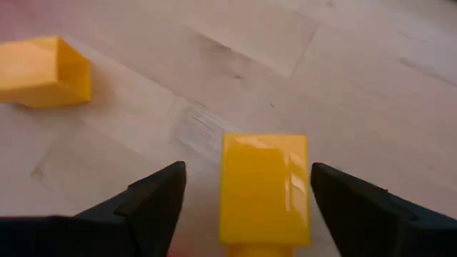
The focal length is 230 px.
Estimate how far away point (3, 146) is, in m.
0.154
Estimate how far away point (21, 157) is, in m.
0.152
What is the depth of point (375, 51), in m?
0.162
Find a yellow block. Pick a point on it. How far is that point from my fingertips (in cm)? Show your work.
Where the fingertips would meet: at (251, 168), depth: about 10.9 cm
Yellow block: at (264, 187), depth: about 8.4 cm
Ahead = object depth - fingertip depth = 8.4 - 10.9 = -2.5 cm
Right of the fingertips: about 0.2 cm
Down from the fingertips: about 0.3 cm
Straight-line distance = sqrt(ahead^2 + right^2 + down^2) = sqrt((-2.5)^2 + 0.2^2 + 0.3^2) = 2.5 cm
